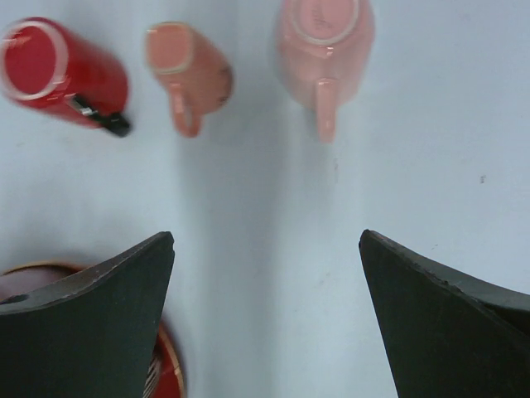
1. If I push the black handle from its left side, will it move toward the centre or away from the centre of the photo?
toward the centre
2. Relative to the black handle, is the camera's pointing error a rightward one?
yes
